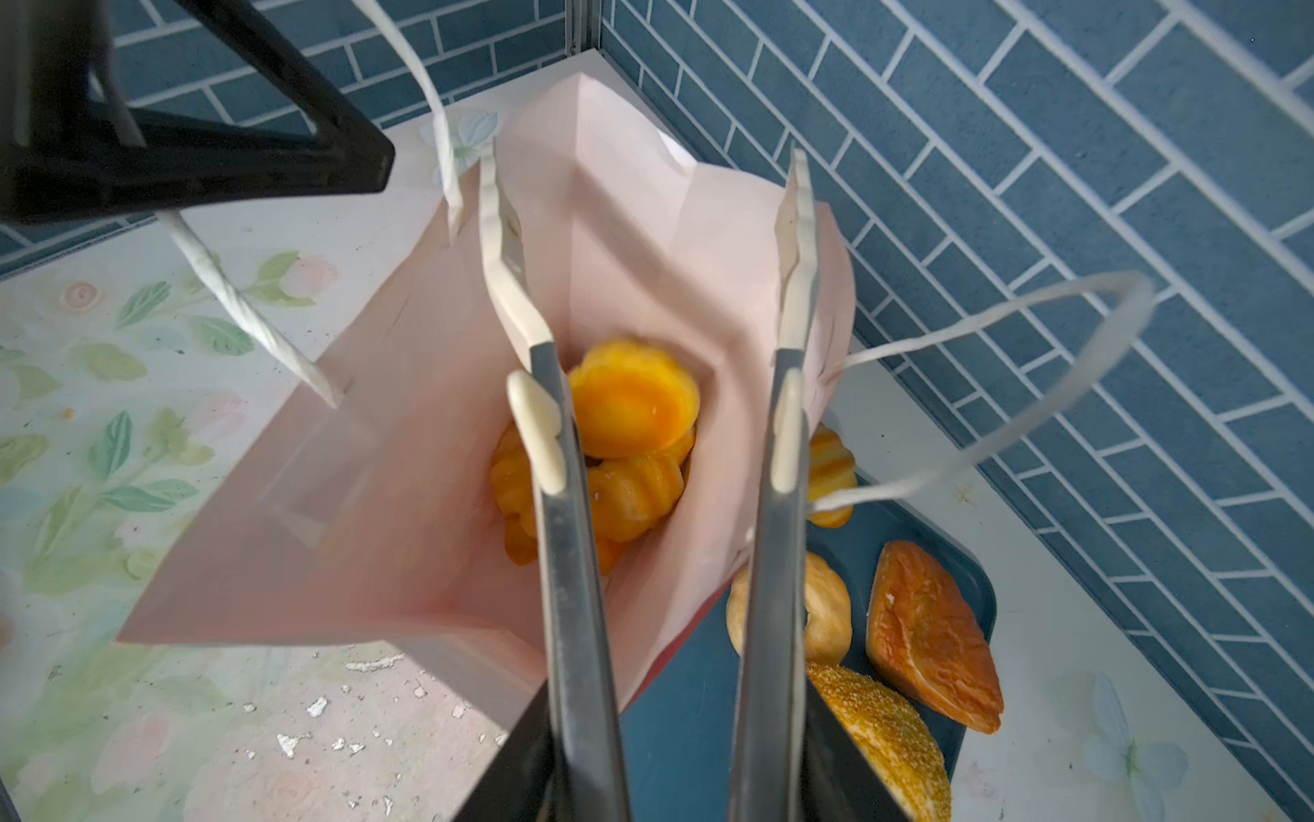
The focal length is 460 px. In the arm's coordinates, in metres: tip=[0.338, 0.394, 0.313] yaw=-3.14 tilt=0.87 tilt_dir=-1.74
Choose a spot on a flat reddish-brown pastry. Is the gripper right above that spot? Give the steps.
Flat reddish-brown pastry: pixel (924, 634)
Going straight down, the gripper lands at: (587, 648)
Offset right in the image ≈ 0.266 m
Offset up in the image ≈ 0.009 m
Image right, in the arm's axes = (cos(yaw), sin(yaw)) = (cos(-3.14), sin(-3.14)) = (-1.000, -0.002)
Image up, in the arm's axes = (-sin(yaw), cos(yaw)) = (0.002, -1.000)
Move = offset right * image right + offset up * image up = 0.266 * (-1.000, -0.002) + 0.009 * (0.002, -1.000) = (-0.266, -0.010) m
New position = tip + move = (0.338, 0.394) + (-0.266, -0.010) = (0.072, 0.384) m
Length of the move = sqrt((-0.266)^2 + (-0.010)^2) = 0.266 m
Lined up (within 0.02 m)? 0.266 >= 0.02, so no
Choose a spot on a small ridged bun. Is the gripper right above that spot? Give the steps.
Small ridged bun: pixel (829, 463)
Going straight down, the gripper lands at: (587, 648)
Offset right in the image ≈ 0.193 m
Offset up in the image ≈ 0.136 m
Image right, in the arm's axes = (cos(yaw), sin(yaw)) = (cos(-3.14), sin(-3.14)) = (-1.000, -0.002)
Image up, in the arm's axes = (-sin(yaw), cos(yaw)) = (0.002, -1.000)
Move = offset right * image right + offset up * image up = 0.193 * (-1.000, -0.002) + 0.136 * (0.002, -1.000) = (-0.193, -0.136) m
New position = tip + move = (0.338, 0.394) + (-0.193, -0.136) = (0.145, 0.258) m
Length of the move = sqrt((-0.193)^2 + (-0.136)^2) = 0.236 m
Lined up (within 0.02 m)? 0.236 >= 0.02, so no
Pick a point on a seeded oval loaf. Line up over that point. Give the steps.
Seeded oval loaf: pixel (881, 727)
Going straight down, the gripper lands at: (587, 648)
Offset right in the image ≈ 0.193 m
Offset up in the image ≈ -0.044 m
Image right, in the arm's axes = (cos(yaw), sin(yaw)) = (cos(-3.14), sin(-3.14)) = (-1.000, -0.002)
Image up, in the arm's axes = (-sin(yaw), cos(yaw)) = (0.002, -1.000)
Move = offset right * image right + offset up * image up = 0.193 * (-1.000, -0.002) + (-0.044) * (0.002, -1.000) = (-0.193, 0.044) m
New position = tip + move = (0.338, 0.394) + (-0.193, 0.044) = (0.145, 0.438) m
Length of the move = sqrt((-0.193)^2 + 0.044^2) = 0.198 m
Lined up before moving (within 0.02 m)? 0.198 >= 0.02, so no
